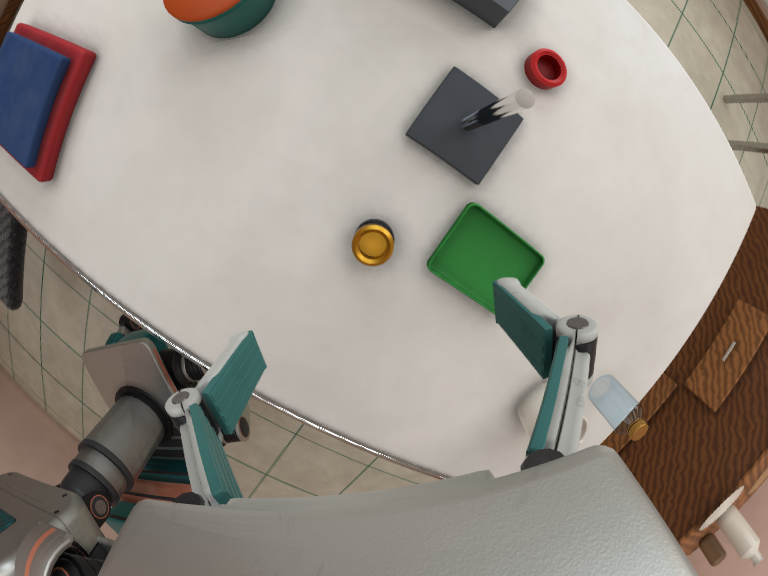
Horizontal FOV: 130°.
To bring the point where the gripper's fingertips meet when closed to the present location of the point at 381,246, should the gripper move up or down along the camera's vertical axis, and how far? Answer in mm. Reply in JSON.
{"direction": "up", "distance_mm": 71}

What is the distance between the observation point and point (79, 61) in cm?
26.0

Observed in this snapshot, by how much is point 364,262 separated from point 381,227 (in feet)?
0.145

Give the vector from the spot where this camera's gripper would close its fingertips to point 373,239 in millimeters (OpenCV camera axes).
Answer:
(-7, -78, 217)

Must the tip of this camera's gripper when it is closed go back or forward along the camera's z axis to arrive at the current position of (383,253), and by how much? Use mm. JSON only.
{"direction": "forward", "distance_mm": 216}

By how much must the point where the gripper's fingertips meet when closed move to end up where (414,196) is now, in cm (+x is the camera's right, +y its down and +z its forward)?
(4.1, -13.0, 21.6)

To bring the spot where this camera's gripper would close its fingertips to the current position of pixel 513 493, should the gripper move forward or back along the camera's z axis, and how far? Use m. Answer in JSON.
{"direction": "back", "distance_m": 0.129}

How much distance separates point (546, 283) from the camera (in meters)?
0.428

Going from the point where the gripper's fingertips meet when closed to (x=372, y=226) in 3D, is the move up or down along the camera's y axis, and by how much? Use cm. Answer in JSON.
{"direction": "up", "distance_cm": 9.0}

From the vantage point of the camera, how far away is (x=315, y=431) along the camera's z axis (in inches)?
56.00

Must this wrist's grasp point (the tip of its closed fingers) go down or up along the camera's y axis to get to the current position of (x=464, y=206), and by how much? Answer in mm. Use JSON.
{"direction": "up", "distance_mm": 121}

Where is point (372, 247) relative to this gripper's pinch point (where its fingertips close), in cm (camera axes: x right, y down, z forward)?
(-0.8, -6.9, 22.0)

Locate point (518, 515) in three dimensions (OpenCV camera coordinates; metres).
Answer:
(0.019, 0.032, 0.038)

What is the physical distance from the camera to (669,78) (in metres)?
0.320

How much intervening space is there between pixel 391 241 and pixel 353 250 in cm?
4.4

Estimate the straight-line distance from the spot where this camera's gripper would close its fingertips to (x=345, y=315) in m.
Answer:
0.268

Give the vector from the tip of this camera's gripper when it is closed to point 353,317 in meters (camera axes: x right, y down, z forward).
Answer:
(-0.034, 0.016, 0.265)

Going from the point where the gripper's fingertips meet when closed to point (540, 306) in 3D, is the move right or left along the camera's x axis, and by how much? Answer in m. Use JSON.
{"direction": "right", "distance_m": 0.071}

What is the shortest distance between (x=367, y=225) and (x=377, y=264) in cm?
4.6

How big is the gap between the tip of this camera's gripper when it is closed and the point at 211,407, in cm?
8.7
